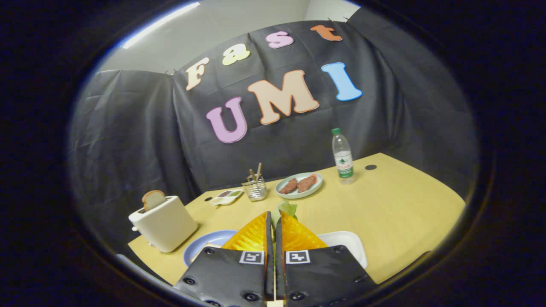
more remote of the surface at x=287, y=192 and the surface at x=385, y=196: surface at x=287, y=192
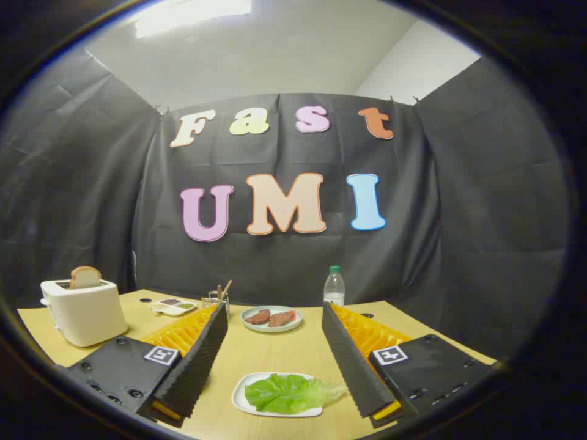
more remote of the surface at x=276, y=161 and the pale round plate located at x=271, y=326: surface at x=276, y=161
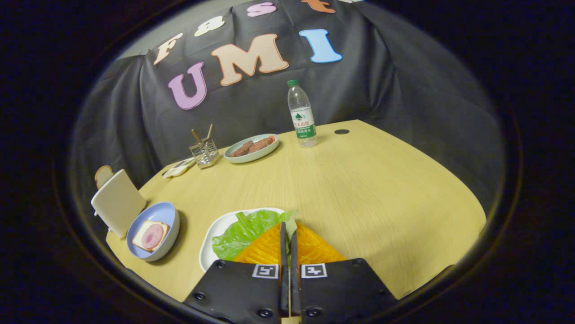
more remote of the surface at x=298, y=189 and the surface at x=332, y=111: surface at x=332, y=111
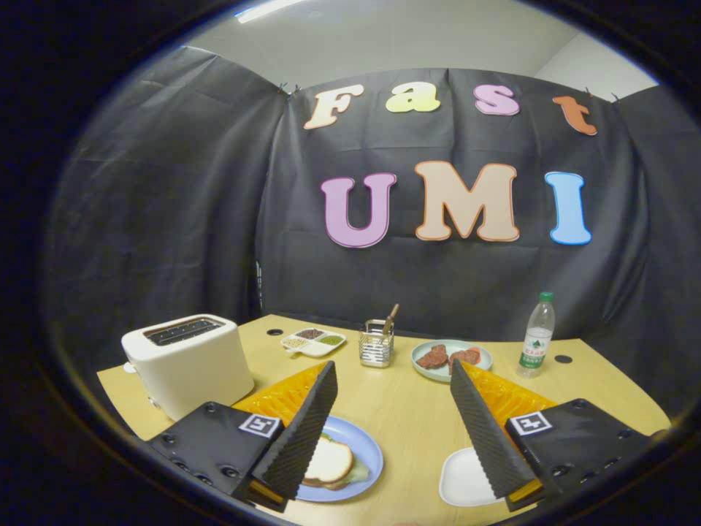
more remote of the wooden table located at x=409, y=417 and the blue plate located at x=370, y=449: wooden table
